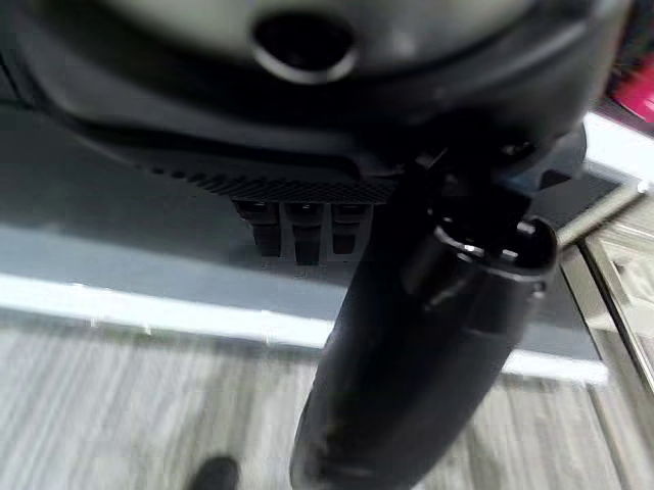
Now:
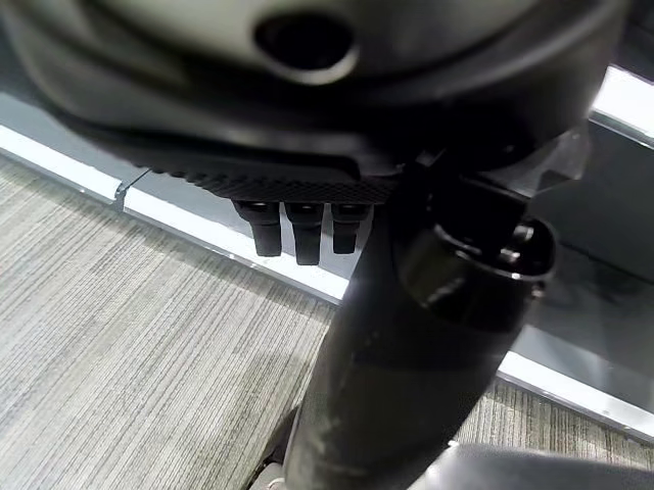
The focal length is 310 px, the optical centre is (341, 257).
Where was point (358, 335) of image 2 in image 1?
on the gripper
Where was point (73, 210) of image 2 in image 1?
out of view
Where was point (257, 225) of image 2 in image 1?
on the gripper
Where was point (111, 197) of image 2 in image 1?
out of view
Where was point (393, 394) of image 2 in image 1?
on the gripper
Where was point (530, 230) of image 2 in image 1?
on the gripper
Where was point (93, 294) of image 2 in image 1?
out of view
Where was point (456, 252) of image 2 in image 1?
on the gripper
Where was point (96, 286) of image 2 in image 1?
out of view
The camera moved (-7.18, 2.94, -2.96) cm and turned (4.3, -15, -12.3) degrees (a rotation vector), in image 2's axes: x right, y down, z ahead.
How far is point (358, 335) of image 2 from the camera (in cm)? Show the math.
Match in image 1: it moves with the camera, so can't triangulate
Depth by eye ≈ 7.7 cm
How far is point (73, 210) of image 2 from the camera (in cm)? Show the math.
Match in image 1: out of view, so can't triangulate
Depth by eye ≈ 60.8 cm
